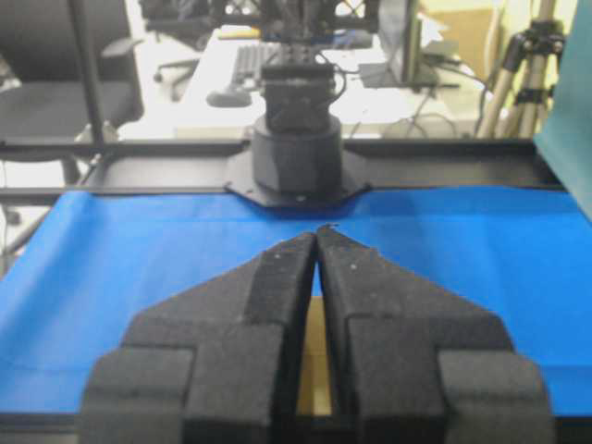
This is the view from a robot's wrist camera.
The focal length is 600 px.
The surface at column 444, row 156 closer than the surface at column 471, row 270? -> no
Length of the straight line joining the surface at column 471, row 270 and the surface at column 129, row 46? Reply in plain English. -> Measured point to point, the surface at column 471, row 270 and the surface at column 129, row 46 are 160.5 cm apart.
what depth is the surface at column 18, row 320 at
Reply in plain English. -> The camera is separated from the surface at column 18, row 320 by 49.4 cm.
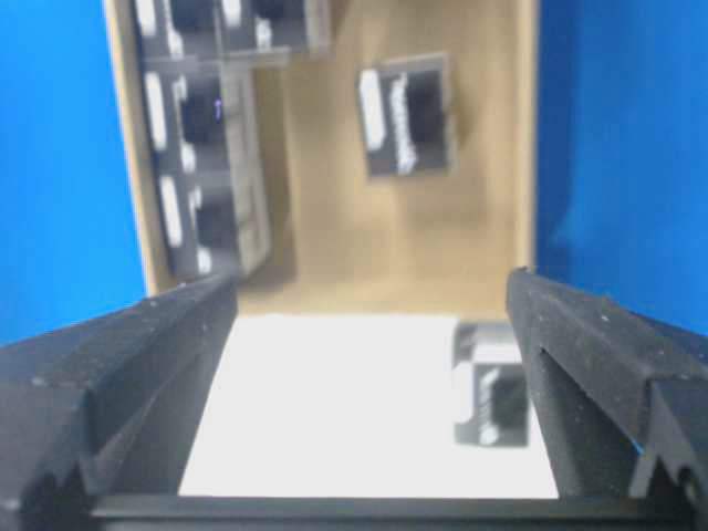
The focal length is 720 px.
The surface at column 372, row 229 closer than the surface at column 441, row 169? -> no
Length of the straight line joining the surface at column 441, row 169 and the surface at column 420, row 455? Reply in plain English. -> Measured point to point, the surface at column 441, row 169 and the surface at column 420, row 455 are 21.7 cm apart.
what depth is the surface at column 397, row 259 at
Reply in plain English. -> The camera is separated from the surface at column 397, row 259 by 46.5 cm.
